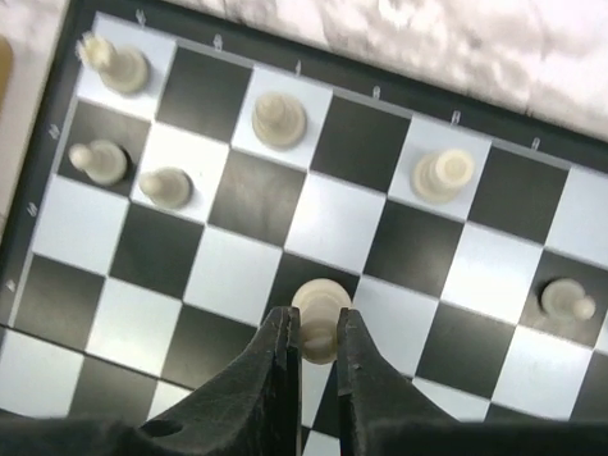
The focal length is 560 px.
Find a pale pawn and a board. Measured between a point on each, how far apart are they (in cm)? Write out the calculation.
Pale pawn: at (120, 65), depth ≈ 20.0 cm
Board: at (136, 287), depth ≈ 21.8 cm
Offset across the image ≈ 8.1 cm
Depth offset = 21.8 - 20.0 = 1.8 cm
Straight-line distance = √(offset across the image² + depth offset²) = √(8.1² + 1.8²) = 8.3 cm
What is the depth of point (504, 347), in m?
0.216
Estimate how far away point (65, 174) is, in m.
0.217
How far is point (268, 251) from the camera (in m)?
0.216
